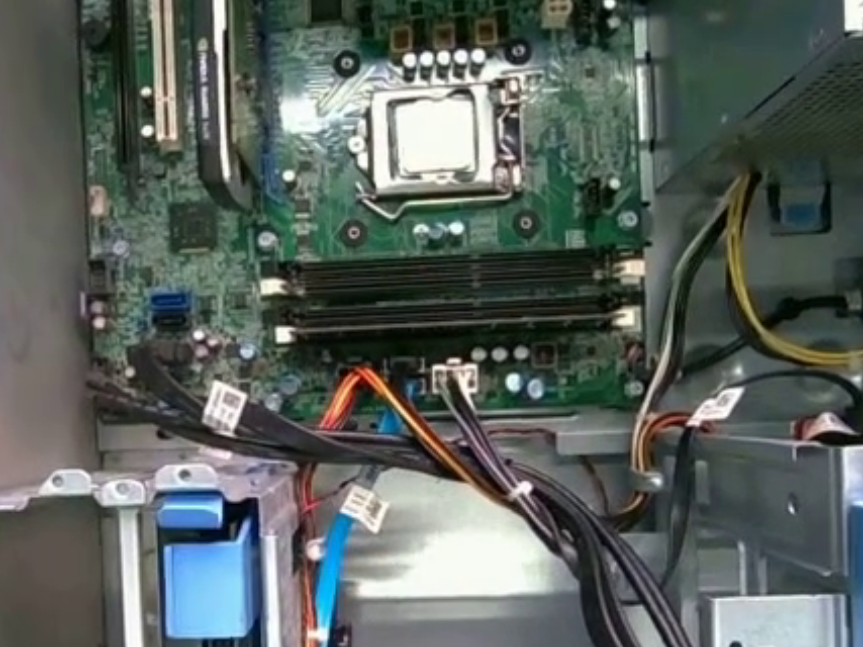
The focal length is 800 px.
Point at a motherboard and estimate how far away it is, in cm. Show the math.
Pixel: (360, 138)
Endpoints: (87, 174), (639, 174)
Size in the image = 639 - 87 = 552 px
Actual size ≈ 24.5 cm
Distance from the camera = focal length × actual size / size in the image = 800 × 24.5 / 552 = 35.5 cm
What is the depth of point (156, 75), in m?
0.35
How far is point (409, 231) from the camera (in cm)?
35.2
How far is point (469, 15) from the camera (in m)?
0.35
